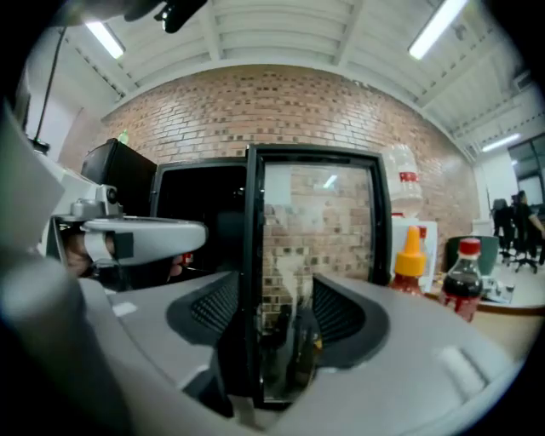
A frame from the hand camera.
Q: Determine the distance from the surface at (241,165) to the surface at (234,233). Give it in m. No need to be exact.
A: 0.40
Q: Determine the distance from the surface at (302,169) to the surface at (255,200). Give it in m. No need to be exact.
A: 0.15
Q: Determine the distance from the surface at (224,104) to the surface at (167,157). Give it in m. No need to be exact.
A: 0.60
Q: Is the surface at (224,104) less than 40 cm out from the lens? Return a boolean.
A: false
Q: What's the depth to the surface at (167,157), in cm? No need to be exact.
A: 75
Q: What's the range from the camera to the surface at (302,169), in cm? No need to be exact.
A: 32
